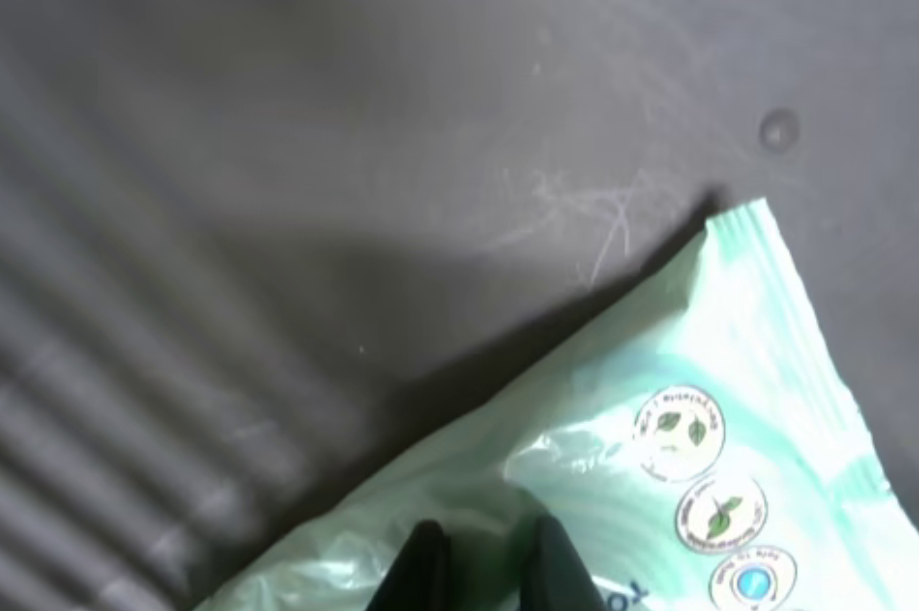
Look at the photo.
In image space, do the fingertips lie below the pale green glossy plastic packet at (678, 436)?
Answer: Yes.
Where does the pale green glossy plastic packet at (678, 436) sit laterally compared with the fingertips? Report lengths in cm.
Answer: It's 3.3 cm to the right.
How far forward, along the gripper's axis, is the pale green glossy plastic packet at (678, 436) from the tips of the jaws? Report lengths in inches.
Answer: 0.4 in in the pointing direction.
